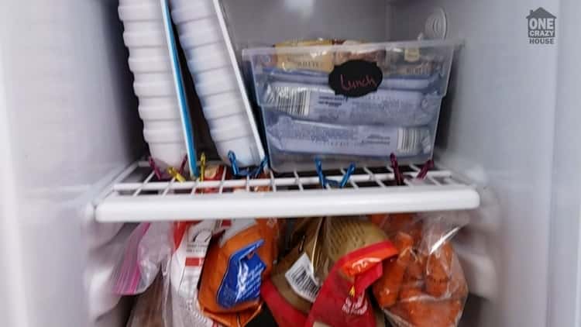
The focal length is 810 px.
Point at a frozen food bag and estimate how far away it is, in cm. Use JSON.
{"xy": [352, 107], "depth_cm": 78.8}
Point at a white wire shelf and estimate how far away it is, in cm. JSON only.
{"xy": [283, 195], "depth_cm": 70.6}
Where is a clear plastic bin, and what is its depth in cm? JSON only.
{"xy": [349, 101], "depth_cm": 78.5}
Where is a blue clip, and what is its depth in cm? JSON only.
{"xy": [332, 181], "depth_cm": 76.9}
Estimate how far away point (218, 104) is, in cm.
79.2
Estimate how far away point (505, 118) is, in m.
0.69
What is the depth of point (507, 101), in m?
0.69
